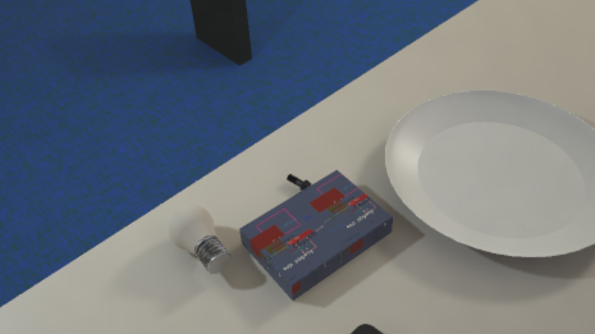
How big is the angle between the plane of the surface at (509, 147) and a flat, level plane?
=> 0°.
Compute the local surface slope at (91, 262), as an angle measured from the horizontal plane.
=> 0°.
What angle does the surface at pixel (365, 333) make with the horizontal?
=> 0°.
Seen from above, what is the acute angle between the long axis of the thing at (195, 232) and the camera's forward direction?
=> 34°.
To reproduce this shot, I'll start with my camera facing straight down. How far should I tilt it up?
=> 45°.
